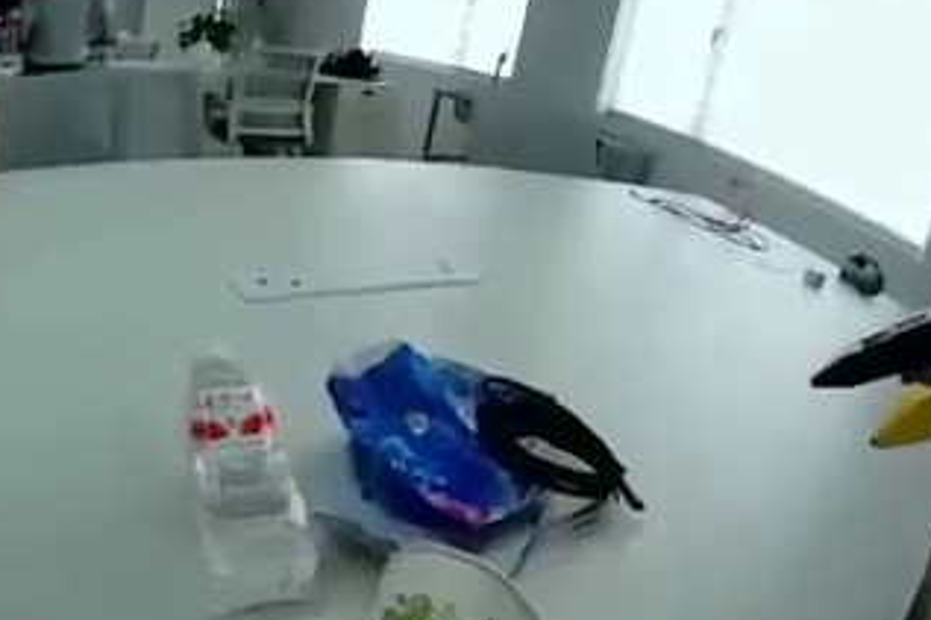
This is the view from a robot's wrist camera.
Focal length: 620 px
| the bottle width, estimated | 4.8 cm |
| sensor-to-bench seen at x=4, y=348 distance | 42.3 cm |
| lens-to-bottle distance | 28.9 cm |
